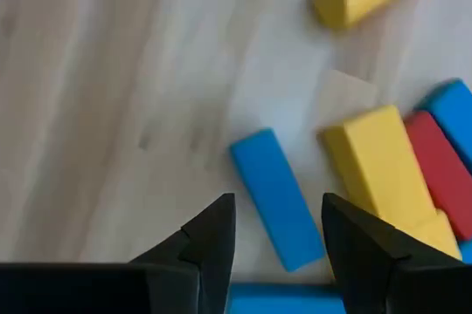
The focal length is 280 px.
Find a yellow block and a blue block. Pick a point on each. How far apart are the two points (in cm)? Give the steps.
Yellow block: at (336, 17), depth: about 14.6 cm
Blue block: at (258, 155), depth: about 15.2 cm
Difference across the image: about 8.2 cm
Depth difference = 15.2 - 14.6 = 0.6 cm
Total distance = sqrt(difference across the image^2 + depth difference^2) = sqrt(8.2^2 + 0.6^2) = 8.2 cm
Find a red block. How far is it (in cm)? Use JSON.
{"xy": [460, 199], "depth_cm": 16.5}
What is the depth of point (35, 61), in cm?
15.4
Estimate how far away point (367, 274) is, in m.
0.07
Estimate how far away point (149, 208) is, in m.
0.16
